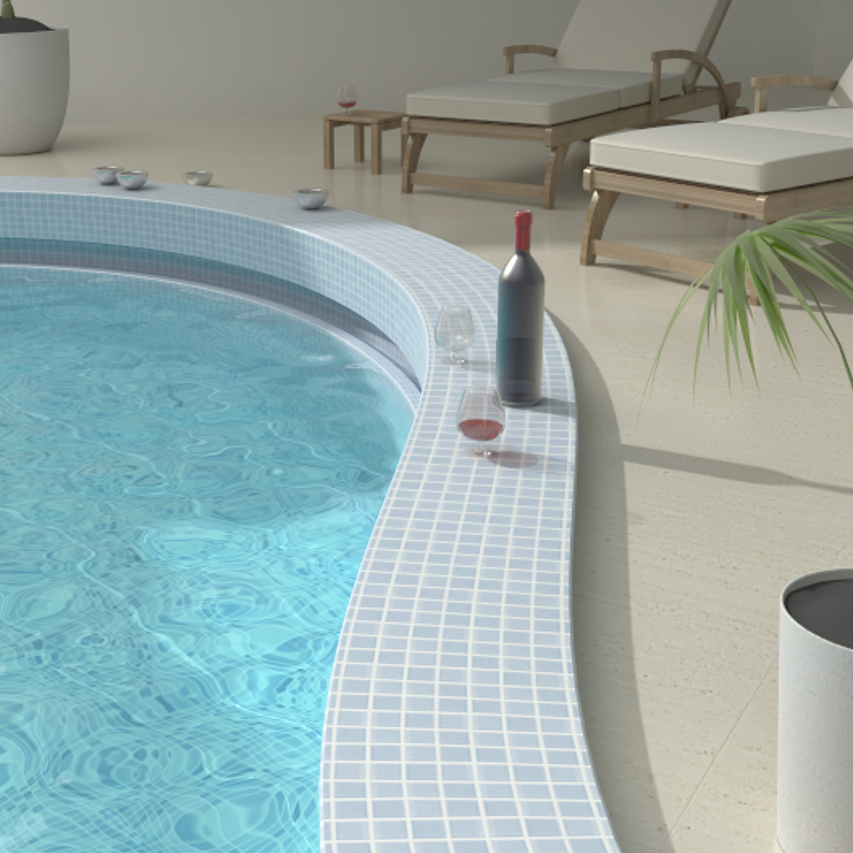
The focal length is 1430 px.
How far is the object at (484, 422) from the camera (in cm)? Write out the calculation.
Edge pixels: (481, 387), (481, 450)
Physical size ≈ 13.0 cm
Size in pixels = 450 - 387 = 63 px
Distance from the camera = focal length · physical size / size in pixels = 1430 · 13.0 / 63 = 295.1 cm
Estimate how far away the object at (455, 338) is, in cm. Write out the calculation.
Edge pixels: (455, 306), (455, 364)
Physical size ≈ 14.3 cm
Size in pixels = 364 - 306 = 58 px
Distance from the camera = focal length · physical size / size in pixels = 1430 · 14.3 / 58 = 352.6 cm
